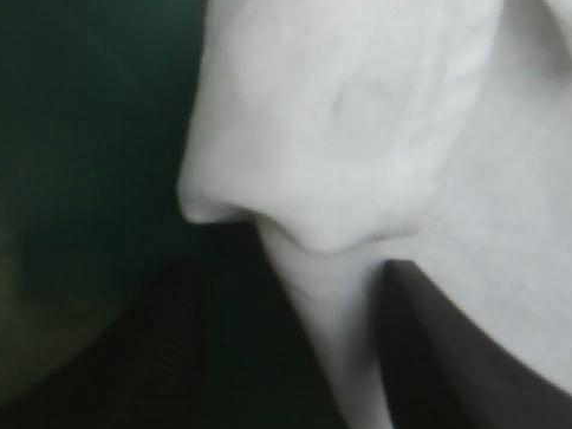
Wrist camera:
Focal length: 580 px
The arm's lateral step to align the jaws with the T-shirt located at (390, 106) is 0.017 m right.
The camera is separated from the T-shirt located at (390, 106) by 0.107 m.
Pointing the TCP at the T-shirt located at (390, 106) means moving it in the image up.
